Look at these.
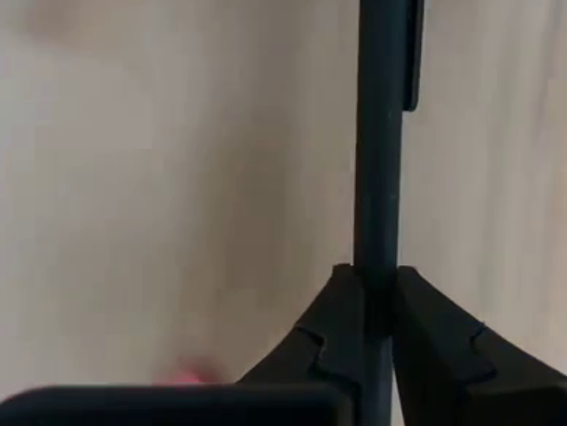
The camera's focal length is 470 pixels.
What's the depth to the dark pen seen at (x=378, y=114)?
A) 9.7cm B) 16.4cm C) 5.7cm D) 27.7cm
A
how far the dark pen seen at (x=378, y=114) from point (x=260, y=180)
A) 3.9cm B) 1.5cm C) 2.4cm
A
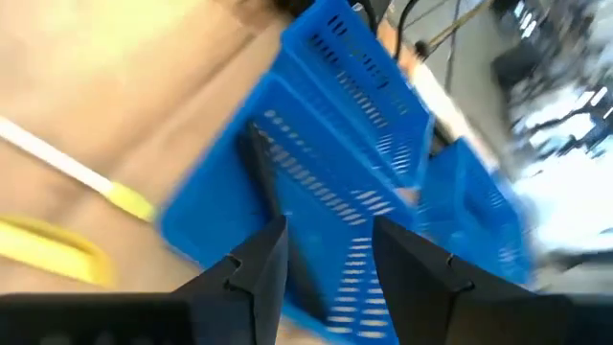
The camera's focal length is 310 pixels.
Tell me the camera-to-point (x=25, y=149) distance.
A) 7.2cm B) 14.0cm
B
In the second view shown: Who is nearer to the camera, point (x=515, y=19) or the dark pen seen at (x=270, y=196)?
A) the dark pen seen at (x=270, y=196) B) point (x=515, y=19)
A
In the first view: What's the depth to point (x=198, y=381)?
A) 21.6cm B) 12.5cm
B
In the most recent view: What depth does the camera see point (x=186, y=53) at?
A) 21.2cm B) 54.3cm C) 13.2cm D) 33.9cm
A
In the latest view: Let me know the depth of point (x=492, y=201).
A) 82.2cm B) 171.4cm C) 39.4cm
C
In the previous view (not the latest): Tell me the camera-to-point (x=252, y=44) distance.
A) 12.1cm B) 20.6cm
A
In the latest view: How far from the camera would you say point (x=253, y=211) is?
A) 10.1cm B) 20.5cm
B
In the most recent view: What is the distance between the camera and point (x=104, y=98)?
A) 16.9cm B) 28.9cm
A
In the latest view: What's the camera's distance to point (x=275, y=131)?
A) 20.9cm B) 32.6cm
A
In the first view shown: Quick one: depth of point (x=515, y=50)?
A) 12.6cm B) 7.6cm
A
